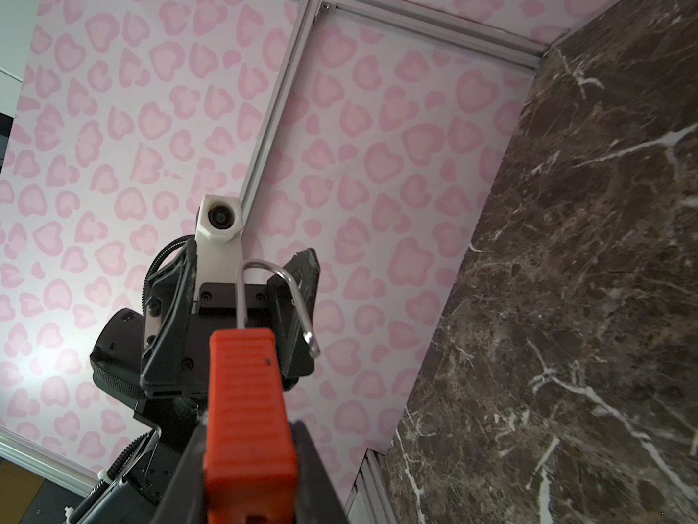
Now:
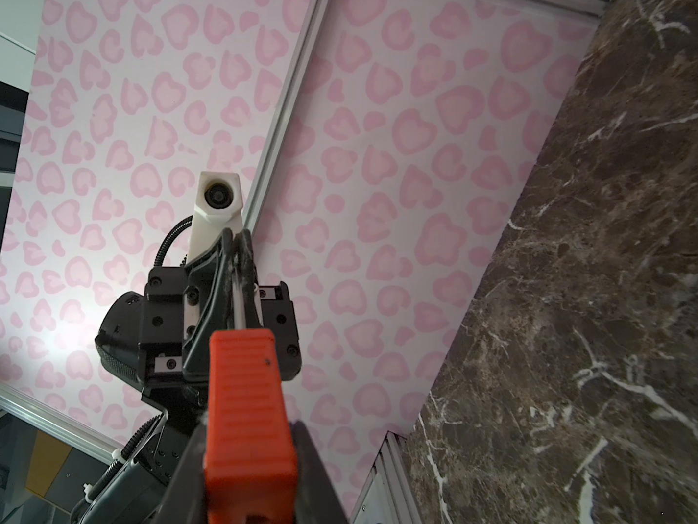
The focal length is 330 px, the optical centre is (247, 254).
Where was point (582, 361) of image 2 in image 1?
[535, 368]
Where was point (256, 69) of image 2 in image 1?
[238, 102]
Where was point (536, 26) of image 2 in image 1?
[484, 74]
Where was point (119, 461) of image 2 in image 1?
[105, 481]
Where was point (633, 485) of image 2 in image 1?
[581, 477]
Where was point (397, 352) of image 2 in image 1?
[374, 370]
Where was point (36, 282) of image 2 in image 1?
[12, 305]
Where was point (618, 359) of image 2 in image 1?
[564, 364]
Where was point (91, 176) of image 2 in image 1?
[75, 199]
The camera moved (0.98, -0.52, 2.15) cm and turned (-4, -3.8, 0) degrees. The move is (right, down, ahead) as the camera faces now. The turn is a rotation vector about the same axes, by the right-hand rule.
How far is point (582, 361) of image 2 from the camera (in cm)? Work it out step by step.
In image 1: (535, 368)
Lens distortion: small, but non-square pixels can throw off triangulation
Estimated depth ~ 30.9 cm
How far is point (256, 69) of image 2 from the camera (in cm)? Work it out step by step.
In image 1: (238, 102)
Lens distortion: small, but non-square pixels can throw off triangulation
Estimated depth ~ 61.2 cm
